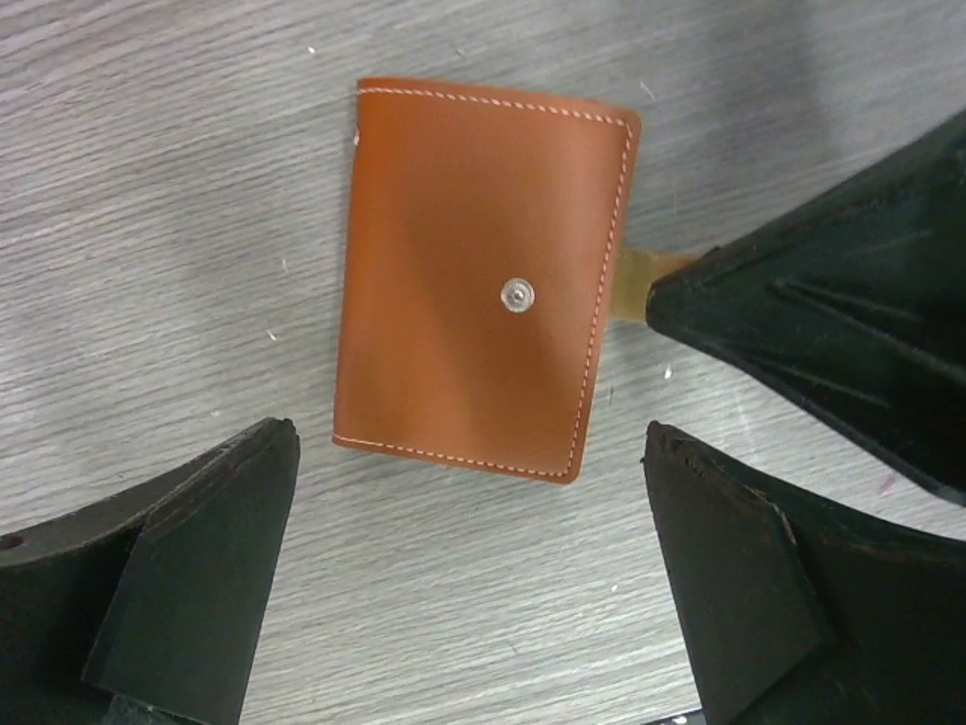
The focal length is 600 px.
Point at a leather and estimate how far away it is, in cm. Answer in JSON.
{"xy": [485, 188], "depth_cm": 15.9}
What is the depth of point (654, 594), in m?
0.208
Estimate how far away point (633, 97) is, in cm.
17.6
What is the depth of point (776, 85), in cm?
17.6
